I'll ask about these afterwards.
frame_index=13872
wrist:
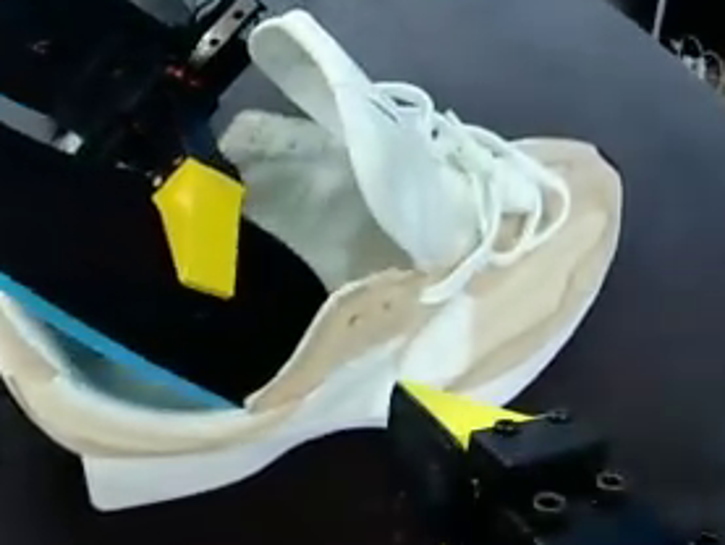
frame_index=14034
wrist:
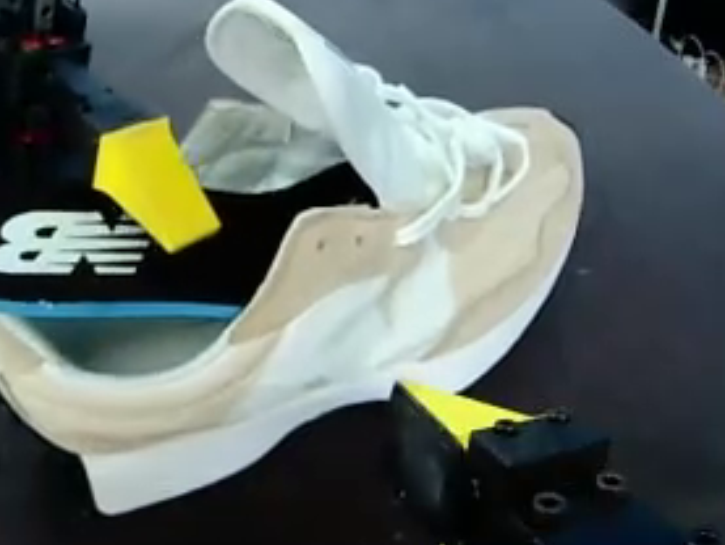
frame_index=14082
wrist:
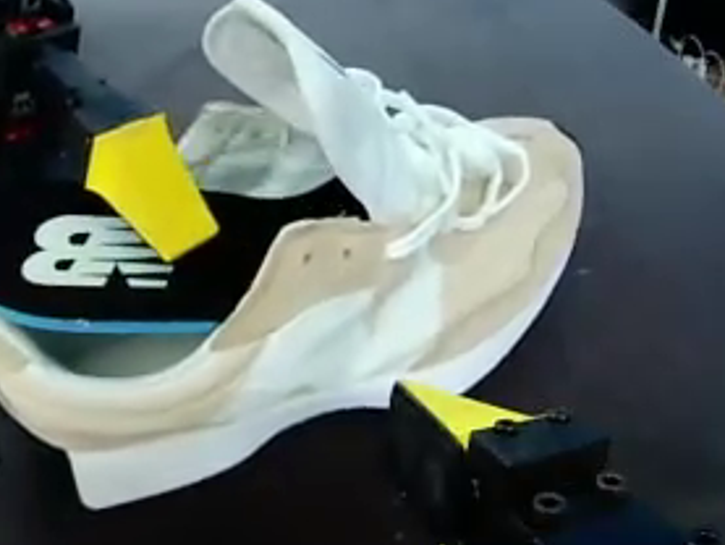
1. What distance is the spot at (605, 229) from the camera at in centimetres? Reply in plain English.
30.5 cm or so.
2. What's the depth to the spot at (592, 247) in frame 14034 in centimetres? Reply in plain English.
Around 29.6 cm.
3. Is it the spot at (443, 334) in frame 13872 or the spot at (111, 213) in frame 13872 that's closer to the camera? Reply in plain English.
The spot at (111, 213) in frame 13872 is closer.
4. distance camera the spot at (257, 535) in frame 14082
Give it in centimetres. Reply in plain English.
Its depth is about 20.9 cm.
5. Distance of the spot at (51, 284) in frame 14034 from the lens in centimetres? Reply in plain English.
Approximately 13.7 cm.
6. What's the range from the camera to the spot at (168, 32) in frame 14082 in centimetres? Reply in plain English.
Approximately 45.7 cm.
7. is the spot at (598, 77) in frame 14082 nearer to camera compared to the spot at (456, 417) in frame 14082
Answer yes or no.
No.
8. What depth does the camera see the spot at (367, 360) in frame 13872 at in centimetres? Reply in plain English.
It's about 19.3 cm away.
